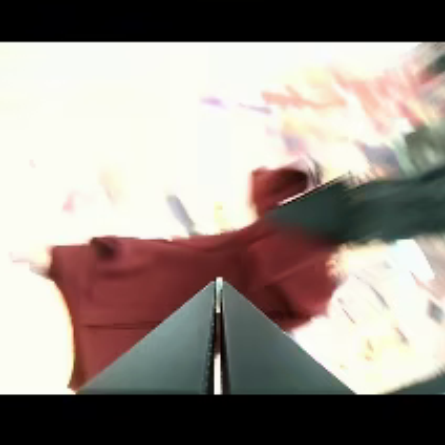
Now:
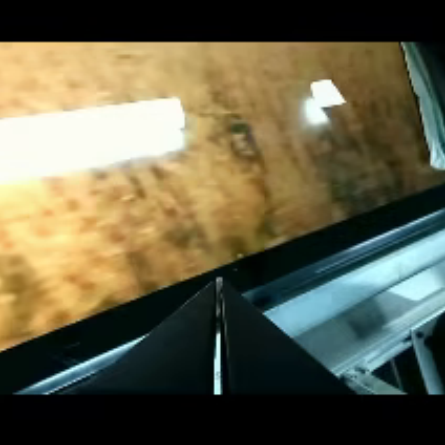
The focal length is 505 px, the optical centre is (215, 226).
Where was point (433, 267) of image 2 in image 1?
out of view
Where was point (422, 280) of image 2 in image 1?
out of view
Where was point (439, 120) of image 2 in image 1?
out of view
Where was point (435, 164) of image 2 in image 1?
out of view
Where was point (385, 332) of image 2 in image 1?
out of view
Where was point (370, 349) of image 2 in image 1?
out of view
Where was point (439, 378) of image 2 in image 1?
out of view
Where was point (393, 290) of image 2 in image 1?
out of view
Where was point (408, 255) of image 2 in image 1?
out of view
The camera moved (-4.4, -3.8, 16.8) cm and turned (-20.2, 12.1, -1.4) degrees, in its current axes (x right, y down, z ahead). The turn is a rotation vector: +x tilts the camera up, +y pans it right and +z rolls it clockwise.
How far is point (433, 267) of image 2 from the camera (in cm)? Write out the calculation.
Match in image 1: out of view, so can't triangulate
Depth ≈ 67.3 cm
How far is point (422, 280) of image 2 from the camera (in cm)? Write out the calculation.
Match in image 1: out of view, so can't triangulate
Depth ≈ 66.1 cm
